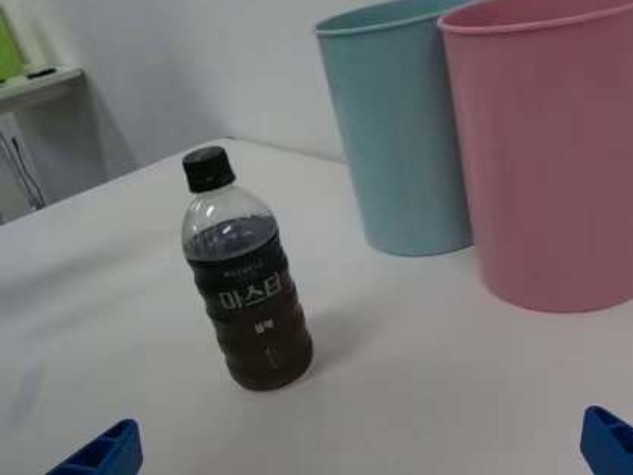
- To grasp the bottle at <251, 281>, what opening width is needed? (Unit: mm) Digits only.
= 66
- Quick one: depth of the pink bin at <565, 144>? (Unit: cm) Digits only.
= 40
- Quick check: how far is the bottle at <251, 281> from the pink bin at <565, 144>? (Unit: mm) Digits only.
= 233
